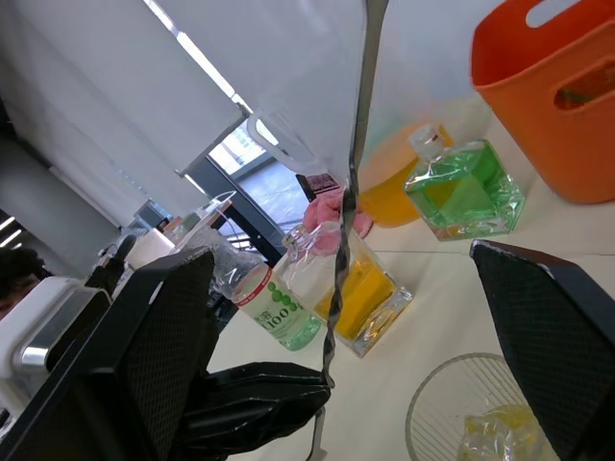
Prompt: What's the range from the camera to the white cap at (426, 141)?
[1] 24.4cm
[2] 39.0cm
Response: 2

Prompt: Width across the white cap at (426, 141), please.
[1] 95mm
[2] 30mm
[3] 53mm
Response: 2

